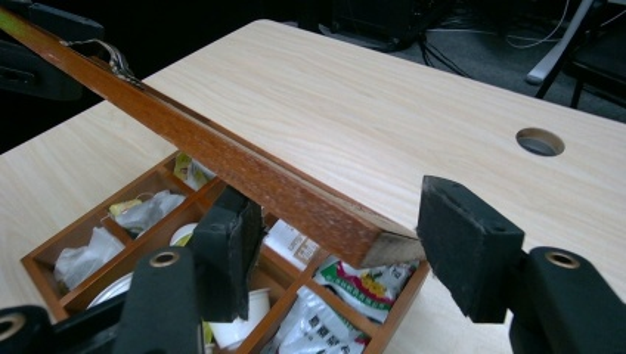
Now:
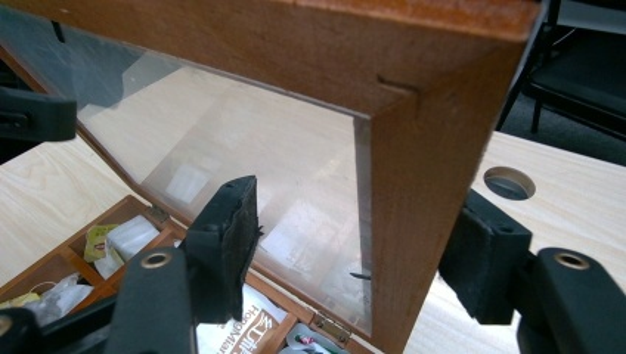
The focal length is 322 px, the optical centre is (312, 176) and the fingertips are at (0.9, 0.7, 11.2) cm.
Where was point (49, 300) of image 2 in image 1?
[154, 202]
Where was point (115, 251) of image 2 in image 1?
[200, 172]
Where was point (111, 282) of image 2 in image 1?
[200, 193]
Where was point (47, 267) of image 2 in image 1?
[148, 181]
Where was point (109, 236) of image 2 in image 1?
[194, 162]
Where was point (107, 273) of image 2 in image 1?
[195, 187]
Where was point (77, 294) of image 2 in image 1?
[174, 201]
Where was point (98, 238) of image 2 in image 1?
[183, 163]
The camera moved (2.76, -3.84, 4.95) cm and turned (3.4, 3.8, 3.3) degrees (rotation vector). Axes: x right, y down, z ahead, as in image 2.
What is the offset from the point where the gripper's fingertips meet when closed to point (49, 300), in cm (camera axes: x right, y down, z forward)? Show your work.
Match in image 1: (154, 202)
Lens distortion: small
With the camera's turn undone = (154, 202) rotated by (-3.4, -3.8, -3.3) degrees = (128, 233)
Shift in x = 128 - 49 = 79 px
Pixels from centre = 128 - 312 = -184 px
Depth = (focal length · move right - pixels from centre · move ahead) / shift = (322 · 2.76 - (-184) · 4.95) / 79 = (888.72 - (-910.8)) / 79 = 1799.52 / 79 = 22.8 cm
Right of the camera ≈ -18.8 cm
Down from the camera ≈ 8.9 cm
From the fingertips = (right, down, depth) - fingertips = (-18.8, 8.9, 22.8) - (0.9, 0.7, 11.2) = (-19.7, 8.2, 11.6) cm
Would the fingertips close on that exact spot? no
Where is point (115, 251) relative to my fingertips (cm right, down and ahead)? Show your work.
Match in image 1: (200, 172)
Lens distortion: small
With the camera's turn undone = (200, 172) rotated by (-3.4, -3.8, -3.3) degrees = (176, 199)
Shift in x = 176 - 115 = 61 px
Pixels from centre = 176 - 312 = -136 px
Depth = (focal length · move right - pixels from centre · move ahead) / shift = (322 · 2.76 - (-136) · 4.95) / 61 = (888.72 - (-673.2)) / 61 = 1561.92 / 61 = 25.6 cm
Right of the camera = (x - centre x) · depth / focal length = (115 - 312) · 25.6 / 322 = -15.7 cm
Down from the camera = (y - centre y) · depth / focal length = (251 - 176) · 25.6 / 322 = 6.0 cm
From the fingertips = (right, down, depth) - fingertips = (-15.7, 6.0, 25.6) - (0.9, 0.7, 11.2) = (-16.6, 5.3, 14.4) cm
Would the fingertips close on that exact spot? no
